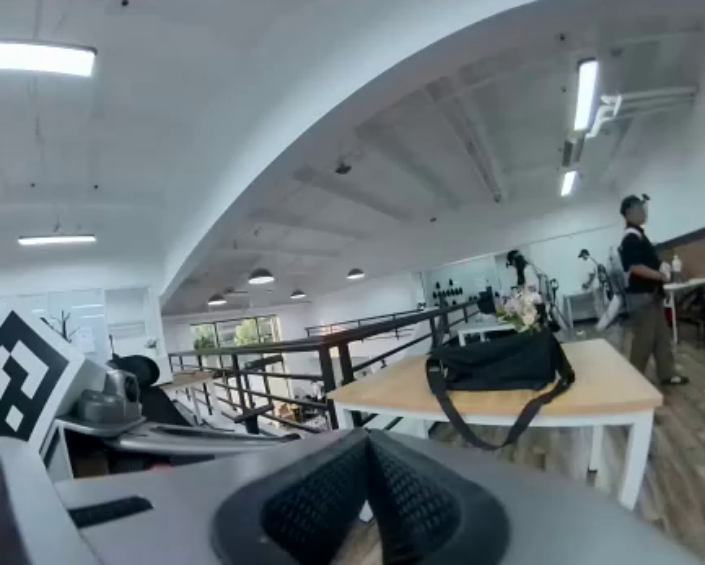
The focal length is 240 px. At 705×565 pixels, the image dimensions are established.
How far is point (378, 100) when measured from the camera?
112.0 cm

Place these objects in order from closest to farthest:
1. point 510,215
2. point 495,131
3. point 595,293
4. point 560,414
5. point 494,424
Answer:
point 560,414 < point 494,424 < point 495,131 < point 595,293 < point 510,215

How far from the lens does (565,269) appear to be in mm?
4567

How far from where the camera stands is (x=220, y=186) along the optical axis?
2071mm

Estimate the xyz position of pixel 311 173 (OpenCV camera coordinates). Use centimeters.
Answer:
(-67.5, -180.6, 392.7)

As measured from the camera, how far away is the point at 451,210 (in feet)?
20.478

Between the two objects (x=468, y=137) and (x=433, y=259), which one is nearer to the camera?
(x=468, y=137)

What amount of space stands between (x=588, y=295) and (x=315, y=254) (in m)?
6.912

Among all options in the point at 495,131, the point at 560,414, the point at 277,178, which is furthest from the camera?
the point at 495,131

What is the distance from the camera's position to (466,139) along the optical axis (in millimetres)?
3268

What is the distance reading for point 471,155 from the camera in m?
3.691

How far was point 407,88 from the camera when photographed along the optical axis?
1.050m

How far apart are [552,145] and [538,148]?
27.1 centimetres

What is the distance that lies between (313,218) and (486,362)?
17.146ft

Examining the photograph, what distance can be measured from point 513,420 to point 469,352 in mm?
289

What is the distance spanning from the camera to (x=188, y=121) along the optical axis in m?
1.915

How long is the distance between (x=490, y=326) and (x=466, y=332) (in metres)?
0.293

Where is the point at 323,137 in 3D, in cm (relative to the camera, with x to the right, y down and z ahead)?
(-17.6, -85.2, 135.4)

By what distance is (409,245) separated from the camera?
666.3 cm

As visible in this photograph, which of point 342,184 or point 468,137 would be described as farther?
point 342,184

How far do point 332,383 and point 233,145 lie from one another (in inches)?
80.90

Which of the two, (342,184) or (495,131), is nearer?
(495,131)

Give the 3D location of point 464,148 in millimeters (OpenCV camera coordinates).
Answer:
(1750, -2168, 3498)
